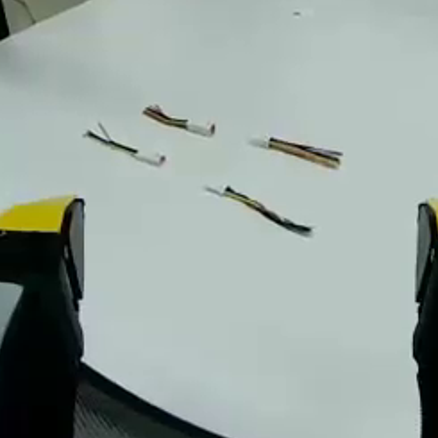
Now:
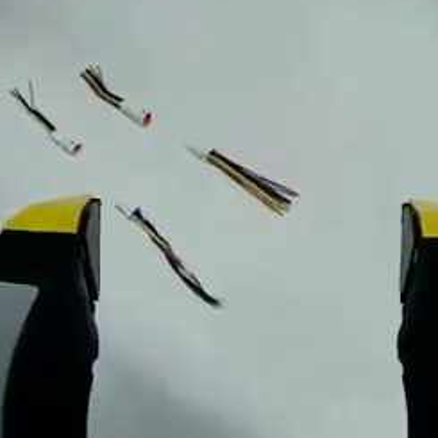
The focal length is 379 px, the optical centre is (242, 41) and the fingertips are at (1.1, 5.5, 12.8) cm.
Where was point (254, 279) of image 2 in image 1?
[331, 211]
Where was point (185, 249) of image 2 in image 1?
[272, 204]
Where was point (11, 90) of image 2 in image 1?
[85, 132]
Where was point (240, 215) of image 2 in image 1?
[306, 175]
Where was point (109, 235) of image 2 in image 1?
[210, 209]
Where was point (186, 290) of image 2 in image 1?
[282, 229]
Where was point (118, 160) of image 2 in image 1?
[198, 161]
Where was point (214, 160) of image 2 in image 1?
[274, 144]
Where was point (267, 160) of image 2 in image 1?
[312, 137]
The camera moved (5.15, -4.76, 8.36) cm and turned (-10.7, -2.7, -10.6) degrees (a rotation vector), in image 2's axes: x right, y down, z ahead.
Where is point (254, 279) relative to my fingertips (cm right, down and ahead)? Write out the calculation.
Match in image 1: (331, 211)
Lens distortion: too large to triangulate
Depth by eye: about 18.4 cm
Right of the camera: about 0.7 cm
Down from the camera: about 13.5 cm
Offset = (right, down, depth) - fingertips = (0.7, 13.5, 18.4) - (1.1, 5.5, 12.8) = (-0.4, 8.0, 5.6) cm
Between the fingers? no
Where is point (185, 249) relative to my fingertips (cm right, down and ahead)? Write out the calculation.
Match in image 1: (272, 204)
Lens distortion: too large to triangulate
Depth by eye: about 19.7 cm
Right of the camera: about -3.4 cm
Down from the camera: about 12.2 cm
Offset = (right, down, depth) - fingertips = (-3.4, 12.2, 19.7) - (1.1, 5.5, 12.8) = (-4.5, 6.7, 6.9) cm
Between the fingers? no
